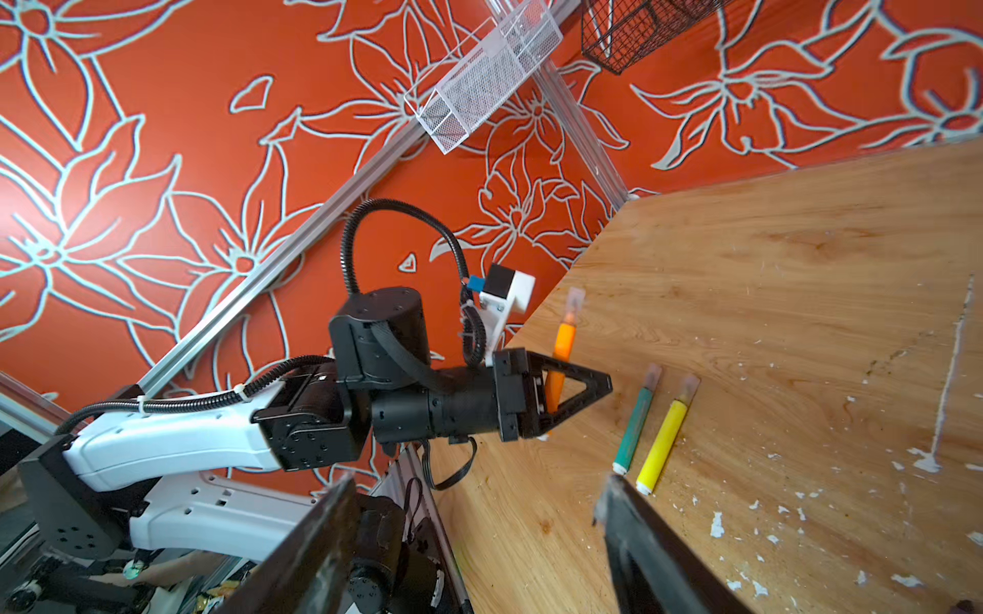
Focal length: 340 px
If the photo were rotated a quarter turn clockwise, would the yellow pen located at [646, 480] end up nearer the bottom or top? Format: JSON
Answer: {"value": "bottom"}
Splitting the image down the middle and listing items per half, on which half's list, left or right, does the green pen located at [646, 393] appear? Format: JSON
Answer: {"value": "right"}
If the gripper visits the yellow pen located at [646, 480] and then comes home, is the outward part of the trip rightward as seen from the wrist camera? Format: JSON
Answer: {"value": "yes"}
